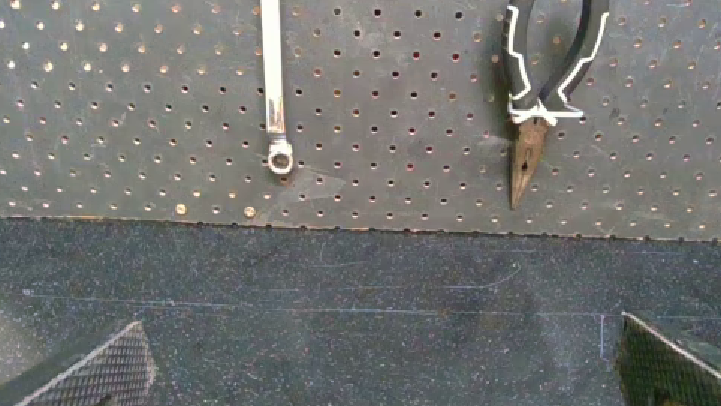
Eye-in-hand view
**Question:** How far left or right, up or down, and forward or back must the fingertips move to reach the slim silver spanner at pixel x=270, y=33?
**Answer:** left 8 cm; up 1 cm; forward 24 cm

